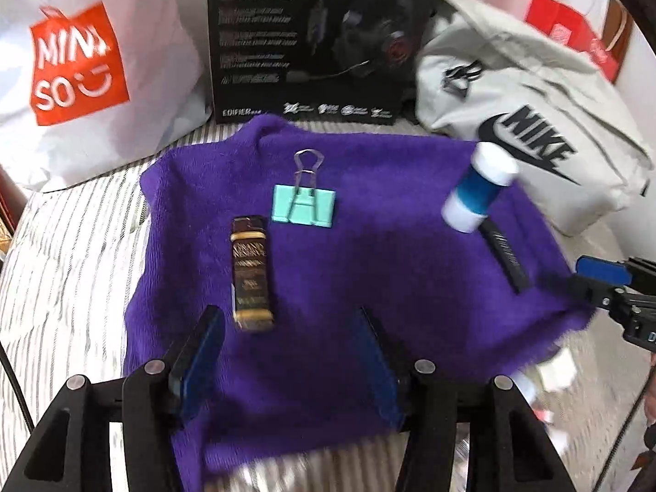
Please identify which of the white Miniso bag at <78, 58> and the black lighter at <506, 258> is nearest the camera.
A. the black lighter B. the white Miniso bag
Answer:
B.
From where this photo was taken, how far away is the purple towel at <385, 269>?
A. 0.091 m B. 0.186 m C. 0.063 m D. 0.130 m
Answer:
B.
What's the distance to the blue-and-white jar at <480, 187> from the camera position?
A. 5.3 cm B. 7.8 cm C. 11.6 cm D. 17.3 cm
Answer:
D.
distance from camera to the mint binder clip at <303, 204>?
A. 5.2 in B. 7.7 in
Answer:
B.
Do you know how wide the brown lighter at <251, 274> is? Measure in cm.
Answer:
2.2 cm.
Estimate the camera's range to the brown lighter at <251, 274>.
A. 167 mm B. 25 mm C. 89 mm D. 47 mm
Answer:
A.
